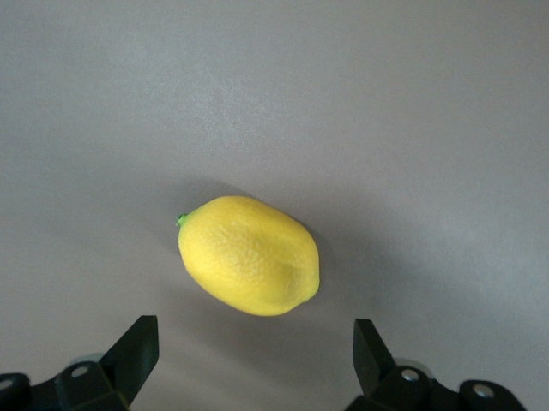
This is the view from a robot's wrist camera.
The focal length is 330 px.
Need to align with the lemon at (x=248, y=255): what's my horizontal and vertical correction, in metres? Left by 0.005 m, up by 0.036 m
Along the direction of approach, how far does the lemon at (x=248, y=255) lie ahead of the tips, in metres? 0.017 m
